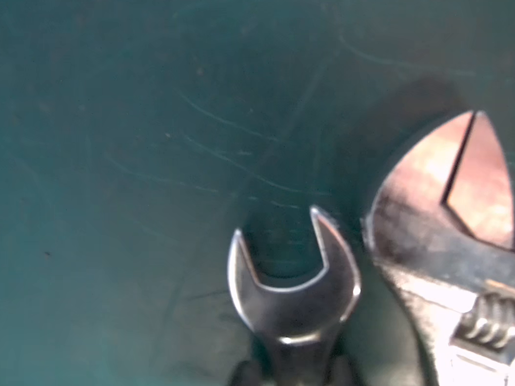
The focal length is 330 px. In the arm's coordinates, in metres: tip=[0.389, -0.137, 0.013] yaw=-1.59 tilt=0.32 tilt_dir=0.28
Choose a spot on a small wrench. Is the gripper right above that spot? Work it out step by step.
Small wrench: at (296, 317)
Going straight down, the gripper lands at: (300, 351)
Gap right in the image ≈ 0.001 m
Gap up in the image ≈ 0.015 m
Image right, in the arm's axes = (cos(yaw), sin(yaw)) = (cos(-1.59), sin(-1.59)) = (-0.019, -1.000)
Image up, in the arm's axes = (-sin(yaw), cos(yaw)) = (1.000, -0.019)
Move = gap right * image right + gap up * image up = 0.001 * (-0.019, -1.000) + 0.015 * (1.000, -0.019) = (0.015, -0.001) m
Goal = tip + move = (0.389, -0.137) + (0.015, -0.001) = (0.404, -0.138) m
Distance to move = sqrt(0.015^2 + (-0.001)^2) = 0.015 m
Lined up (within 0.02 m)? 0.015 < 0.02, so yes
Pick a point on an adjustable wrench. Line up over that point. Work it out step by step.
Adjustable wrench: at (498, 305)
Going straight down, the gripper lands at: (300, 351)
Gap right in the image ≈ 0.048 m
Gap up in the image ≈ 0.023 m
Image right, in the arm's axes = (cos(yaw), sin(yaw)) = (cos(-1.59), sin(-1.59)) = (-0.019, -1.000)
Image up, in the arm's axes = (-sin(yaw), cos(yaw)) = (1.000, -0.019)
Move = gap right * image right + gap up * image up = 0.048 * (-0.019, -1.000) + 0.023 * (1.000, -0.019) = (0.022, -0.048) m
Goal = tip + move = (0.389, -0.137) + (0.022, -0.048) = (0.411, -0.185) m
Distance to move = sqrt(0.022^2 + (-0.048)^2) = 0.053 m
Already lined up (within 0.02 m)? 0.053 >= 0.02, so no
